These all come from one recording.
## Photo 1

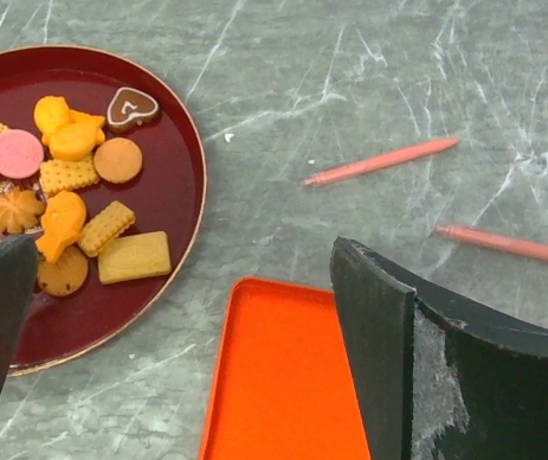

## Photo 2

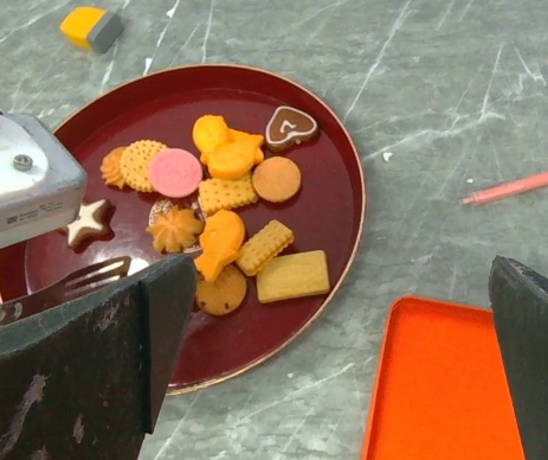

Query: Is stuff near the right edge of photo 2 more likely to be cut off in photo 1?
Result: no
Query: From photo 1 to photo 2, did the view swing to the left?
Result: yes
